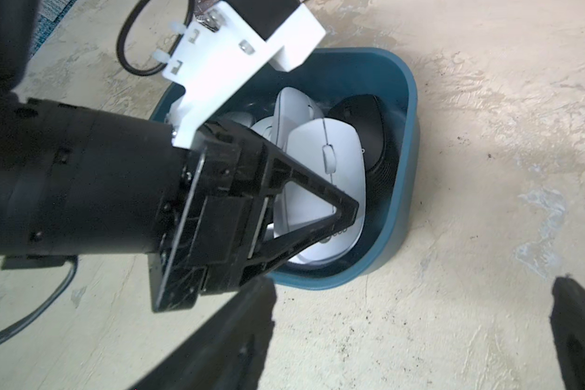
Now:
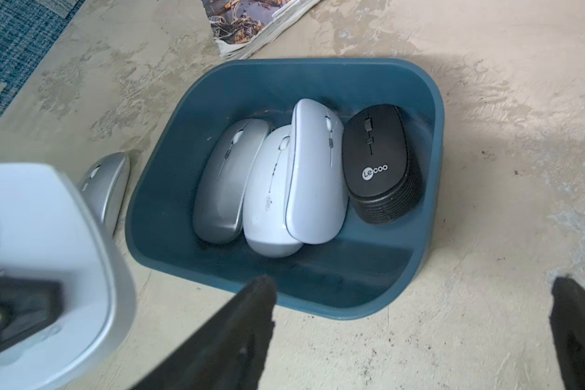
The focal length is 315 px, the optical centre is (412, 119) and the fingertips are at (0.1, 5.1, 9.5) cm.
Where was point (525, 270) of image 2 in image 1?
[496, 247]
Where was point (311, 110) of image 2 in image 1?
[294, 98]
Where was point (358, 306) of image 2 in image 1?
[337, 287]
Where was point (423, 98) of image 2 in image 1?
[399, 85]
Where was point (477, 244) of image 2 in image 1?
[451, 224]
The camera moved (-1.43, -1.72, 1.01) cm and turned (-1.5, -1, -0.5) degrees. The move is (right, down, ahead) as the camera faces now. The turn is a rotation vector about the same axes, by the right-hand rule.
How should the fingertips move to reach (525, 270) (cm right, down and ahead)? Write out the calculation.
In image 1: (496, 247)
Lens distortion: small
With the camera's turn undone = (496, 247) rotated by (1.5, 1, 0.5) degrees = (500, 239)
Shift in y = 239 − 270 = -31 px
Pixels from centre = 239 − 119 = 120 px
Depth = (focal length × move down − pixels from centre × move ahead) / shift = (315 × (-1.72) − 120 × 1.01) / (-31) = (-541.8 − 121.2) / (-31) = -663 / (-31) = 21.4 cm
Right of the camera ≈ 7.7 cm
Down from the camera ≈ 9.6 cm
From the fingertips = (right, down, depth) − fingertips = (7.7, 9.6, 21.4) − (0.1, 5.1, 9.5) = (7.6, 4.5, 11.9) cm
Between the fingers? no
